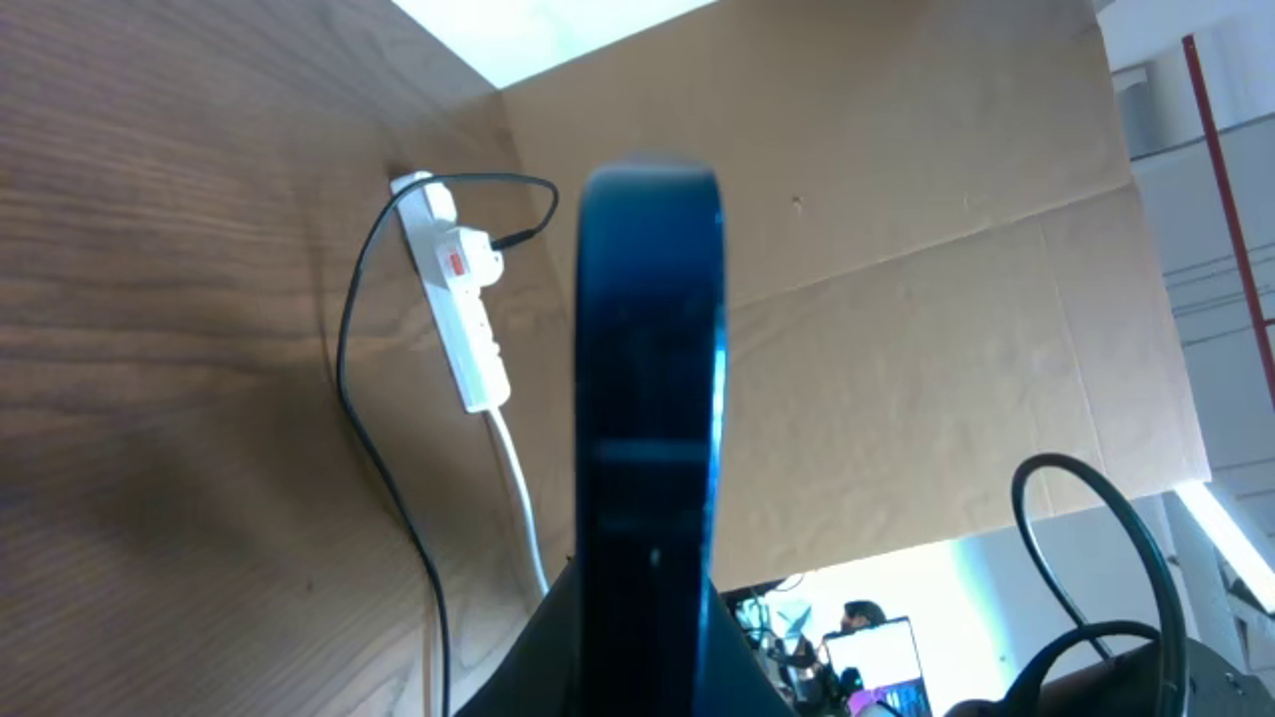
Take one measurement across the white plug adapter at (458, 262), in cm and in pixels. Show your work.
Real size ≈ 19.2 cm
Edge pixels: (431, 184), (505, 398)
Size in pixels = √((505 − 431)² + (398 − 184)²) = 226 px
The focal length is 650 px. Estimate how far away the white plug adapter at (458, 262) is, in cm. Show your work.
Distance = focal length × real size ÷ size in pixels = 650 × 19.2 ÷ 226 = 55.2 cm
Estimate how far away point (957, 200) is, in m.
0.852
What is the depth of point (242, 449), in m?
0.307
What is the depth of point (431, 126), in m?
0.664
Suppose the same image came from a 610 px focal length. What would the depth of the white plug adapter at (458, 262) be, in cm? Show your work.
Distance = focal length × real size ÷ size in pixels = 610 × 19.2 ÷ 226 = 51.8 cm
